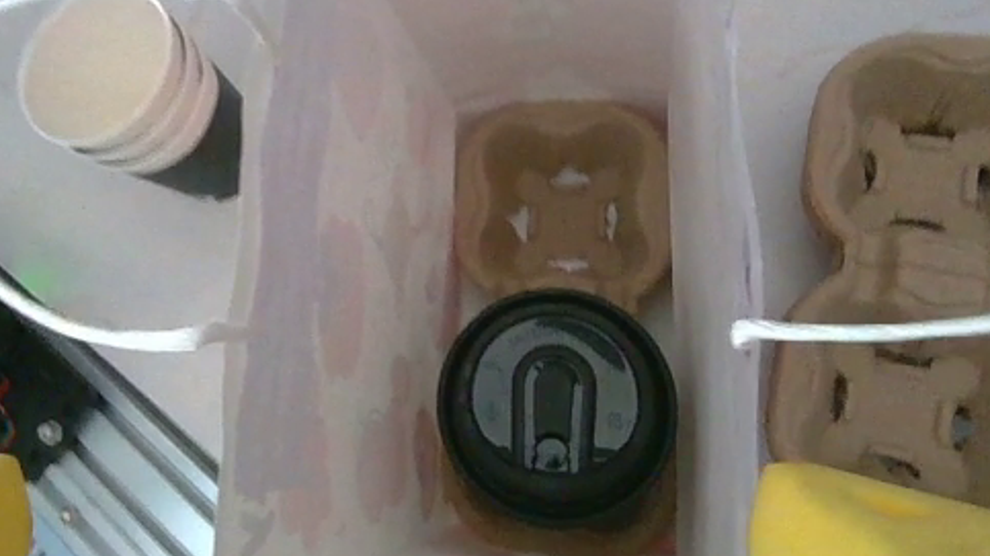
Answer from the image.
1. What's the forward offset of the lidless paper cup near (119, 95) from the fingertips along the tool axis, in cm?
29.3 cm.
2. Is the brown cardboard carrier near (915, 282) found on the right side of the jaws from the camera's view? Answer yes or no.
Yes.
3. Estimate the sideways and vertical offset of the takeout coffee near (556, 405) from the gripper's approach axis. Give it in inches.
The alignment correction needed for the takeout coffee near (556, 405) in gripper coordinates is 2.4 in to the right and 4.8 in down.
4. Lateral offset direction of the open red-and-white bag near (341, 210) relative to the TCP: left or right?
I'm going with left.
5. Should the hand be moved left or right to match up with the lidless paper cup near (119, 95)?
Hmm, left.
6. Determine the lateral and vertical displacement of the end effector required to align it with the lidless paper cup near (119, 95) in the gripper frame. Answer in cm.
Move the gripper 12.6 cm to the left and 5.0 cm down.
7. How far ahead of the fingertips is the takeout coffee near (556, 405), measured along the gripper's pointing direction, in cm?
16.0 cm forward.
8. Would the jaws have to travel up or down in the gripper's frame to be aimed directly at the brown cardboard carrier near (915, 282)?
It's down.
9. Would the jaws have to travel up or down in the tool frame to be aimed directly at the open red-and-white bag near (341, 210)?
Go down.
